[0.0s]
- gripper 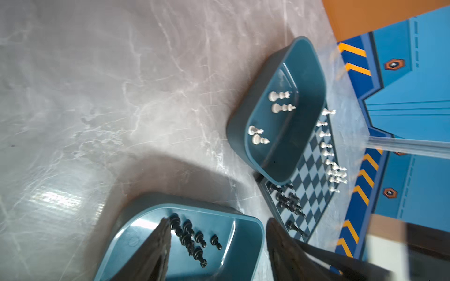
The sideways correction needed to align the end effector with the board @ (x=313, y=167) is twenty-seven centimetres to the right.
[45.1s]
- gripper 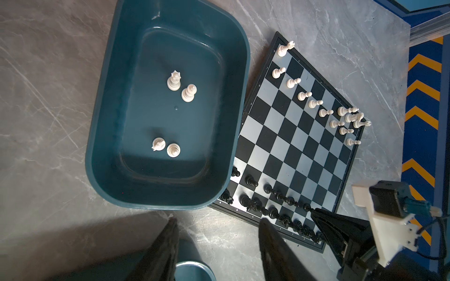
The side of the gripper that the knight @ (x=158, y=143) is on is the left.
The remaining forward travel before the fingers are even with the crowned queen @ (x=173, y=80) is seventeen centimetres.
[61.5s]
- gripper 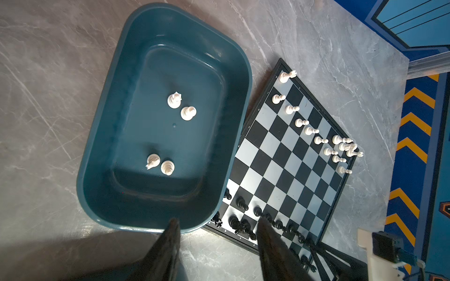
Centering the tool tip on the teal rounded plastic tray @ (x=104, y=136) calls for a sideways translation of thirteen centimetres to the left.
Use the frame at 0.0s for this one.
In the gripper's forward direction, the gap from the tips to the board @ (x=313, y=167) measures thirty centimetres.
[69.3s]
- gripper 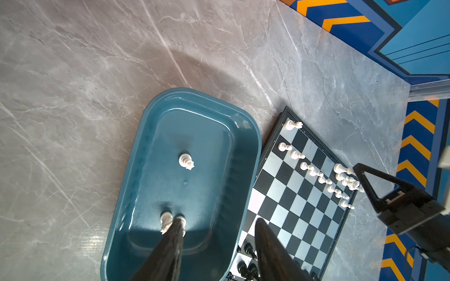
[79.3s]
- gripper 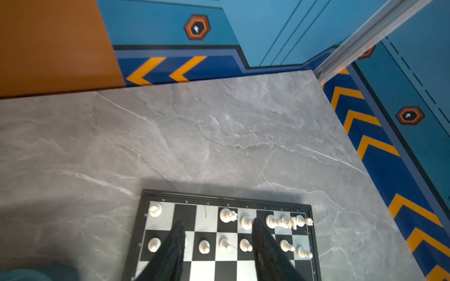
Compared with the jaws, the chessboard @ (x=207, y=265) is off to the left.
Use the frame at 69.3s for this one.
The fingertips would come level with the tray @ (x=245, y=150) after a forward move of sixteen centimetres.
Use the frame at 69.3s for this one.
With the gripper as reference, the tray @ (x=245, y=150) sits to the right.
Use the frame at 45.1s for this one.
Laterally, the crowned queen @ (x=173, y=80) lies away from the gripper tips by six centimetres to the left.
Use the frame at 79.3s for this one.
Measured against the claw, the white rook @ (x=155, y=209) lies left.
